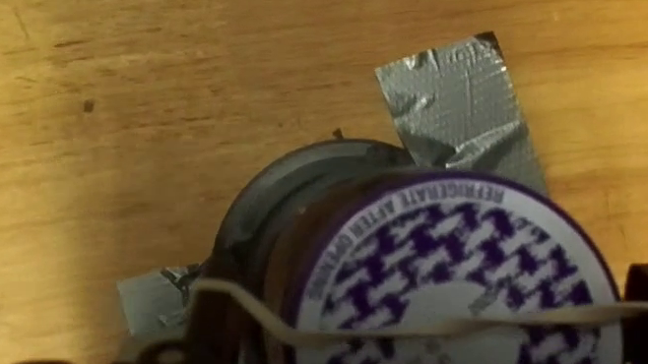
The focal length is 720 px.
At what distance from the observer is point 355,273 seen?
139mm

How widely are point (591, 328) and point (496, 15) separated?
0.549 feet

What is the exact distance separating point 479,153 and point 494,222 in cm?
13.9

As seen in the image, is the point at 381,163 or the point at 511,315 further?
the point at 381,163

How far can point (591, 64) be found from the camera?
11.21 inches

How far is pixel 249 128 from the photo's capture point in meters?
0.268

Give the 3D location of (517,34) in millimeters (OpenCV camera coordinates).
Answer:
(74, -57, 282)

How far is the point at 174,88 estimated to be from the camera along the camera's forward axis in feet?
0.872

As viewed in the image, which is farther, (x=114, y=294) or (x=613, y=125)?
(x=613, y=125)

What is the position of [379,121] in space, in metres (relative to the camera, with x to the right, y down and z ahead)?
(0.021, -0.023, 0.274)

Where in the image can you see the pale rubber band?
(437,330)

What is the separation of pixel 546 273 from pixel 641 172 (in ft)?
0.541

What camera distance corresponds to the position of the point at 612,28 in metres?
0.286

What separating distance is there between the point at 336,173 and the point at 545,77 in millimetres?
93

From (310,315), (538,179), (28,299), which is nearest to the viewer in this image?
(310,315)

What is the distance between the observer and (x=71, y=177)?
260 mm

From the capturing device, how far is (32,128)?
259 mm

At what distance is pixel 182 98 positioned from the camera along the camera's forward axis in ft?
0.872
